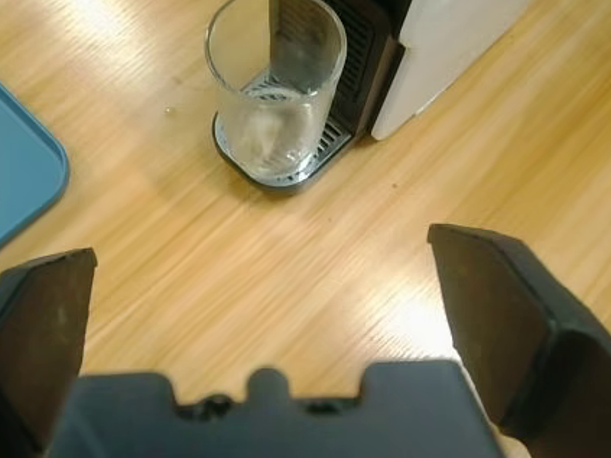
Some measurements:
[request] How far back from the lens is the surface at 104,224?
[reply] 298 mm
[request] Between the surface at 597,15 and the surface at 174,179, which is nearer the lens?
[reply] The surface at 174,179
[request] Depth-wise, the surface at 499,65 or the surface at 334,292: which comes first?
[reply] The surface at 334,292
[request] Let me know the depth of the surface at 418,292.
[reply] 305 mm
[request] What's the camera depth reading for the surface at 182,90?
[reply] 345 mm
